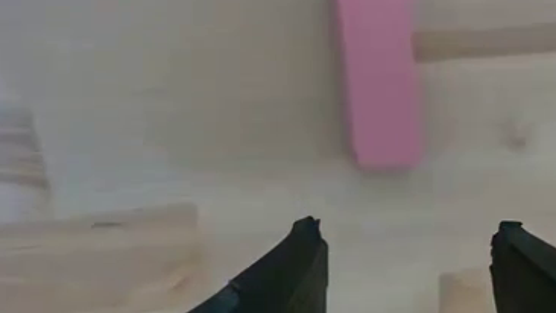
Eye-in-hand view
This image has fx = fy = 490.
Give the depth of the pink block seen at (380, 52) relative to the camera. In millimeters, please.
174
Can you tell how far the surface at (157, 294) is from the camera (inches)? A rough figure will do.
8
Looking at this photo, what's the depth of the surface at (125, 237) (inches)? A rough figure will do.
8
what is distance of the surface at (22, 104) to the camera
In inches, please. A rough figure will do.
7
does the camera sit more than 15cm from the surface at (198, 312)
no
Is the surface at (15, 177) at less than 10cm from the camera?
no
